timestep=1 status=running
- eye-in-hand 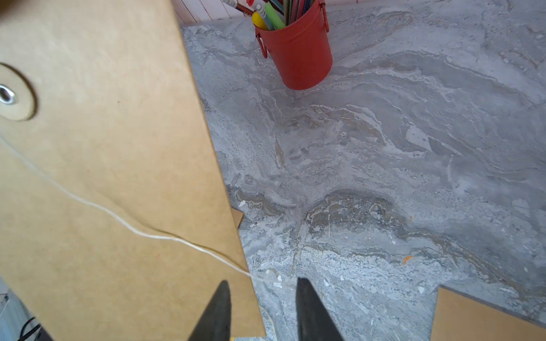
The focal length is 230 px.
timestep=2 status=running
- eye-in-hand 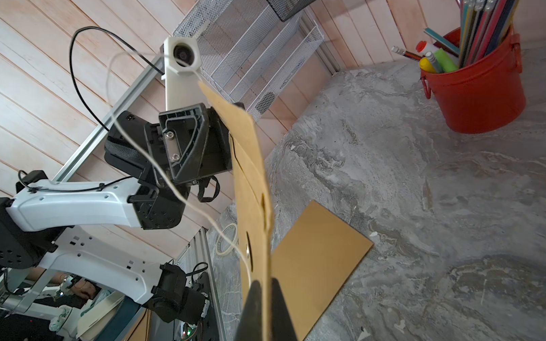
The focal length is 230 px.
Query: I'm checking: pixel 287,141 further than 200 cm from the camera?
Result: no
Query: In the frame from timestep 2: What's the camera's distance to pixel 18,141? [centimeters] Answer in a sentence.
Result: Pixel 18,141 has a depth from the camera of 57.1 cm.
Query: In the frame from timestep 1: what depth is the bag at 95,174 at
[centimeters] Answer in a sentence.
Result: Along the camera's viewing axis, the bag at 95,174 is 11.3 cm out.
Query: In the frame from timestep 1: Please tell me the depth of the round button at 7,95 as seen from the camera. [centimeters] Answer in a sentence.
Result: Looking through the camera, the round button at 7,95 is about 9.7 cm away.
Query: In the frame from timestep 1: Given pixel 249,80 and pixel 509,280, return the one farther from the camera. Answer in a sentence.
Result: For pixel 249,80 versus pixel 509,280, the deeper object is pixel 249,80.
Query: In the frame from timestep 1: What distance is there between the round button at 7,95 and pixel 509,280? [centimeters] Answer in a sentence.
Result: A straight line from the round button at 7,95 to pixel 509,280 would be 37.9 cm long.
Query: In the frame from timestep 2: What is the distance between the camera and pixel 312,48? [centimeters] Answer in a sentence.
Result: In camera coordinates, pixel 312,48 has a depth of 68.9 cm.
